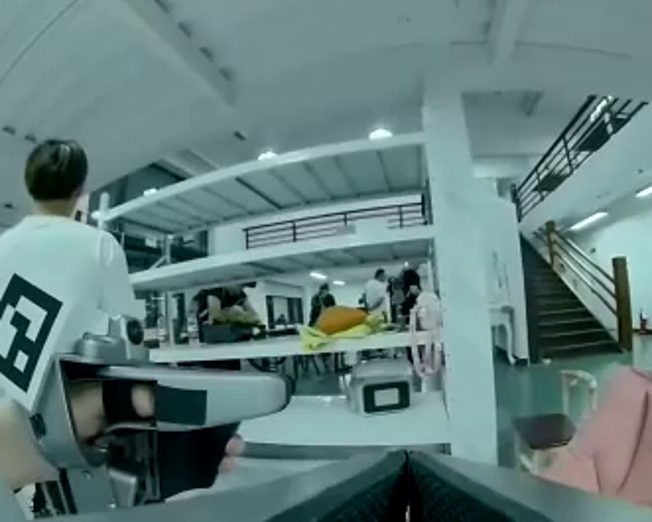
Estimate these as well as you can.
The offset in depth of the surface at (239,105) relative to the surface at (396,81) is 0.35 m.
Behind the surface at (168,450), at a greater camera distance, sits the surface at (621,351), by 2.24 m.
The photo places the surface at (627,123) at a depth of 2.15 m.
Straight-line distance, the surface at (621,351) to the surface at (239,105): 4.91 m.
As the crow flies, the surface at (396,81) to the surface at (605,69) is 1.58 m.
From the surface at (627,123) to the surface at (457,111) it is 2.58 m.
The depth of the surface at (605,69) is 1.41 m.
